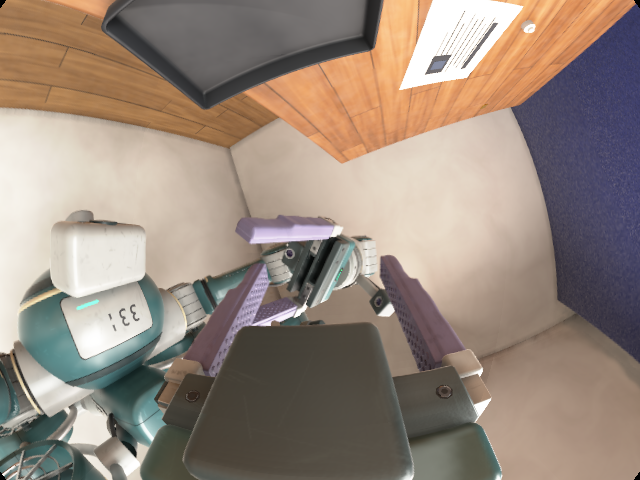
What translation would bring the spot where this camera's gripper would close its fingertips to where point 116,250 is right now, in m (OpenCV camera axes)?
(-0.244, -0.009, 0.043)

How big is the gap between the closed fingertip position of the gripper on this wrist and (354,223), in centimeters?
166.5

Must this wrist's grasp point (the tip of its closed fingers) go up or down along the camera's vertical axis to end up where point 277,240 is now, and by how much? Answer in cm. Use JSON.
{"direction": "up", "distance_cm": 2.1}

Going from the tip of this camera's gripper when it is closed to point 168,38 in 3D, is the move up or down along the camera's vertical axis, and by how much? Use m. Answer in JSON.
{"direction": "up", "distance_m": 0.286}

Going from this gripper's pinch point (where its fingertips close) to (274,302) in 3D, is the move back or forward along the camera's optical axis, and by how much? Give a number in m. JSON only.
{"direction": "forward", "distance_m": 0.069}

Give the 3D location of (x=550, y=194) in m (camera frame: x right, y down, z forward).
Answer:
(1.760, -0.347, 1.186)

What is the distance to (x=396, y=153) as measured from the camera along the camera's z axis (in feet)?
5.36

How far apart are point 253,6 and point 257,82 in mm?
143

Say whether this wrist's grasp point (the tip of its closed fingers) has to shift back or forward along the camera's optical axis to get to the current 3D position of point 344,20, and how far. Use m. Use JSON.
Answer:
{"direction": "forward", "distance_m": 0.098}

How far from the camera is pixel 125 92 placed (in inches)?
30.99

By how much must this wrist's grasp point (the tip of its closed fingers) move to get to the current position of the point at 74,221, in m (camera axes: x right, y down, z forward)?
(-0.291, -0.043, 0.005)

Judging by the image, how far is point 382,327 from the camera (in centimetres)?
184.9

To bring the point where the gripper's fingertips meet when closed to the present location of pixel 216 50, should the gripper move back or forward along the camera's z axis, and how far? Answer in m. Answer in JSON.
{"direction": "forward", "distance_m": 0.085}

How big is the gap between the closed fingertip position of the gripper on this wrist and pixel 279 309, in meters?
0.09

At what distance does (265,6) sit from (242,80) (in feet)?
0.49

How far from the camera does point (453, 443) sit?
3.2 cm

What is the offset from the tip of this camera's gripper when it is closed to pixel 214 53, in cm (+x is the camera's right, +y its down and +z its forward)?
(-16.1, -30.3, 8.9)

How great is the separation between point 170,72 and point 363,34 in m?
0.32

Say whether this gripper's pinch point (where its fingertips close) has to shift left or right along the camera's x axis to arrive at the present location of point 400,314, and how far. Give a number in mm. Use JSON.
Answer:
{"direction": "right", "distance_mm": 39}

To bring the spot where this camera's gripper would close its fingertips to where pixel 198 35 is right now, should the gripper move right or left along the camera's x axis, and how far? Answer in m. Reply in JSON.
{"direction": "left", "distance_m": 0.167}
